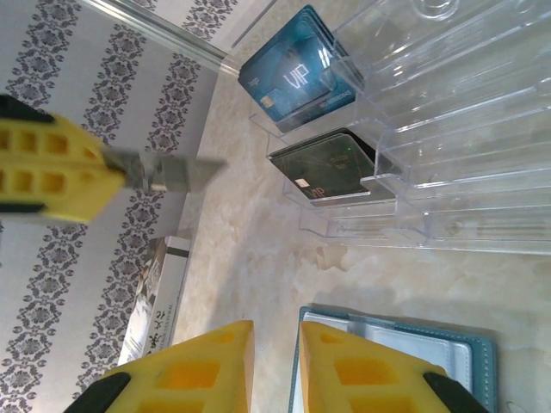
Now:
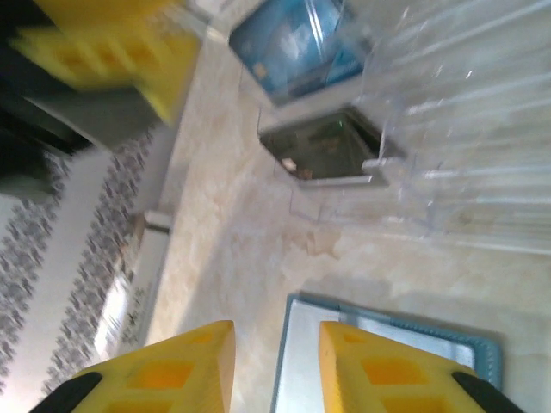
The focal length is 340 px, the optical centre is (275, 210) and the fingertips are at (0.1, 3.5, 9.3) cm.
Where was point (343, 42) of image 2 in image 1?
[338, 74]
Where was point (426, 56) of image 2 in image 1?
[412, 82]
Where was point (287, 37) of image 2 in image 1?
[289, 72]
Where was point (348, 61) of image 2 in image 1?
[343, 90]
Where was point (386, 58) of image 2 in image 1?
[377, 86]
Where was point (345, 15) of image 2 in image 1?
[338, 52]
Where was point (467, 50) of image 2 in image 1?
[448, 75]
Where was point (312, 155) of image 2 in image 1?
[319, 173]
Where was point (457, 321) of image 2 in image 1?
[455, 321]
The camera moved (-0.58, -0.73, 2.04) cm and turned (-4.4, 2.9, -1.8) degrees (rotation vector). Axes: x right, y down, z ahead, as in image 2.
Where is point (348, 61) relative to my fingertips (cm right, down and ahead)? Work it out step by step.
Same point in image 1: (343, 90)
Lens distortion: small
Corrected for the turn = (343, 90) rotated by (4.4, -2.9, 1.8) degrees = (331, 63)
Shift in x = 331 - 348 = -17 px
Pixels from centre = 331 - 275 = 56 px
Depth = (focal length · move right - pixels from centre · move ahead) / shift = (340 · (-0.58) - 56 · 2.04) / (-17) = (-197.2 - 114.24) / (-17) = -311.44 / (-17) = 18.3 cm
Right of the camera = (x - centre x) · depth / focal length = (348 - 275) · 18.3 / 340 = 3.9 cm
Down from the camera = (y - centre y) · depth / focal length = (61 - 210) · 18.3 / 340 = -8.0 cm
From the fingertips = (right, down, depth) - fingertips = (3.9, -8.0, 18.3) - (0.1, 3.5, 9.3) = (3.8, -11.5, 9.0) cm
Between the fingers? no
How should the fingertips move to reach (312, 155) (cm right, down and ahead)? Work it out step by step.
Same point in image 1: (319, 173)
Lens distortion: small
Corrected for the turn = (319, 173) rotated by (4.4, -2.9, 1.8) degrees = (304, 148)
Shift in x = 304 - 312 = -8 px, too small to triangulate
Estimated depth ≈ 21.7 cm
Right of the camera = (x - centre x) · depth / focal length = (312 - 275) · 21.7 / 340 = 2.4 cm
Down from the camera = (y - centre y) · depth / focal length = (155 - 210) · 21.7 / 340 = -3.5 cm
From the fingertips = (right, down, depth) - fingertips = (2.4, -3.5, 21.7) - (0.1, 3.5, 9.3) = (2.3, -7.0, 12.4) cm
Between the fingers? no
